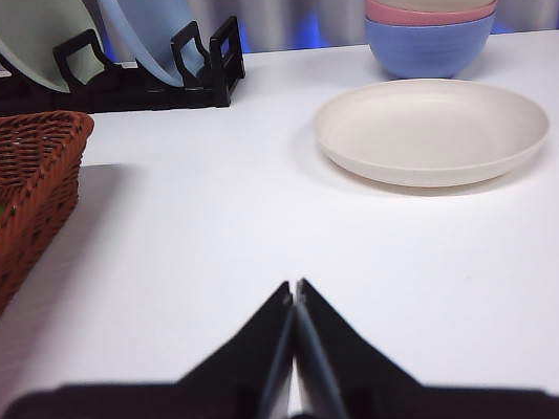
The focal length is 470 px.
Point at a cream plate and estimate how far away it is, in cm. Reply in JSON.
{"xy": [411, 132], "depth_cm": 44.3}
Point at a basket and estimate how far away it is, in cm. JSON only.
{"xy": [18, 160], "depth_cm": 39.0}
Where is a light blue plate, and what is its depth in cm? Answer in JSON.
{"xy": [144, 1], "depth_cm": 56.1}
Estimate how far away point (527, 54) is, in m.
0.617
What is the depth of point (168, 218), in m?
0.366
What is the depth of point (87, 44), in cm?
60.3
